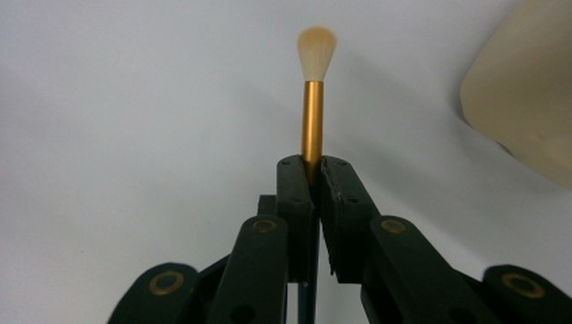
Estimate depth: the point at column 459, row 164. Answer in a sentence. From the lens, the point at column 459, row 164 is about 143 millimeters away.
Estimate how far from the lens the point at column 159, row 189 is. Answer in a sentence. The distance from the camera to the point at column 159, row 189 comes out to 152 millimeters.
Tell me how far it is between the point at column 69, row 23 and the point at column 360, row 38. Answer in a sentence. A string stretched from the point at column 69, row 23 to the point at column 360, row 38 would measure 153 millimeters.
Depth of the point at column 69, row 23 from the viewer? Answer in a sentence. By my estimate, the point at column 69, row 23 is 154 millimeters from the camera.
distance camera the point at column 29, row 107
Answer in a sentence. The z-distance from the camera to the point at column 29, row 107 is 156 millimeters.
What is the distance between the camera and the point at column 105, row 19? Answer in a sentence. The z-distance from the camera to the point at column 105, row 19 is 153 millimeters.
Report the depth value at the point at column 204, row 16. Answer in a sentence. The point at column 204, row 16 is at a depth of 150 millimeters.
